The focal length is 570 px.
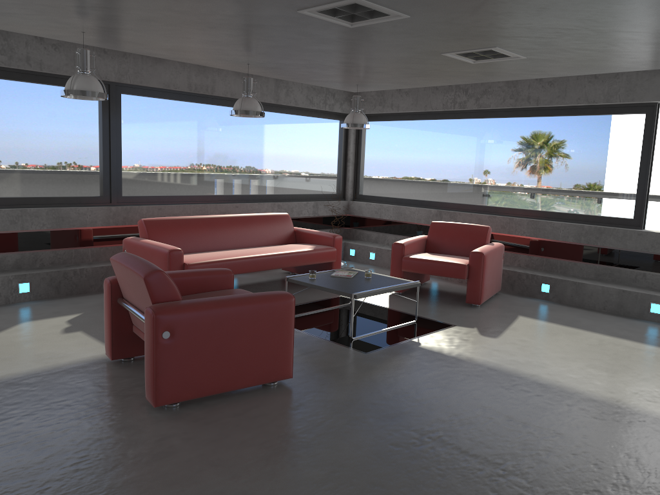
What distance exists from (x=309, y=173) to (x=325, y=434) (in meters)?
6.53

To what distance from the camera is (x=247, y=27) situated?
4.55m

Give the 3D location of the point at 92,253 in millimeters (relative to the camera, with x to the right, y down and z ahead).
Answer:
(-2866, 74, 6897)

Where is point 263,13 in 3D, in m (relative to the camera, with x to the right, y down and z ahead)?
(-0.47, -1.68, 4.09)

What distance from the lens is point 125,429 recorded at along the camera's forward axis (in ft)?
11.0

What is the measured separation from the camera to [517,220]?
7.85 metres

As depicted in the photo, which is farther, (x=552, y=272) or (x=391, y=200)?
(x=391, y=200)

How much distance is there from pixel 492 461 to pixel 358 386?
1221 millimetres

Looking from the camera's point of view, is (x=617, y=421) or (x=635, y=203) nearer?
(x=617, y=421)

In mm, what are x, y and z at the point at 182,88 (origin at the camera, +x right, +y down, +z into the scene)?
(-1931, -2074, 7460)

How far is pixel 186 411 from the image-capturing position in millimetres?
3628

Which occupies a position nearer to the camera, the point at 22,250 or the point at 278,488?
the point at 278,488

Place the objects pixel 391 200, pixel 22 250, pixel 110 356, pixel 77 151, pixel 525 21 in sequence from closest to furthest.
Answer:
pixel 525 21 < pixel 110 356 < pixel 22 250 < pixel 77 151 < pixel 391 200

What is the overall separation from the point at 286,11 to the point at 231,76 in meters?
4.16

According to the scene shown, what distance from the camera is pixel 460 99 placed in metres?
8.33

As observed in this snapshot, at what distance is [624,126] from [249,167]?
5.08m

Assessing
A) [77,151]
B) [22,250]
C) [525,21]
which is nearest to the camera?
[525,21]

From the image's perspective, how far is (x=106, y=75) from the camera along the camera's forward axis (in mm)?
6740

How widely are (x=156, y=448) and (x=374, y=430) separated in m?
1.27

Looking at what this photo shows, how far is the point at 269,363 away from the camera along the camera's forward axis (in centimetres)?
400

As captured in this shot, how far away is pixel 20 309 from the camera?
580 cm

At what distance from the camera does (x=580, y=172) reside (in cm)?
740

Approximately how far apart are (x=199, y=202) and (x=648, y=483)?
6343 mm
